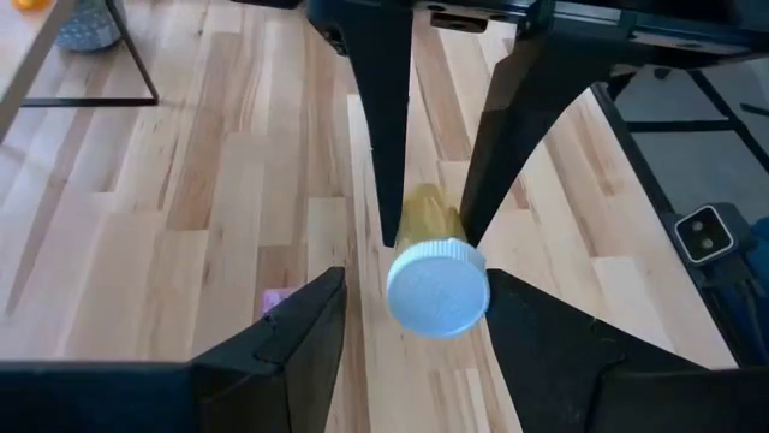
### How far the fingers are from the white cap? (in centimeters)
About 1.1 cm.

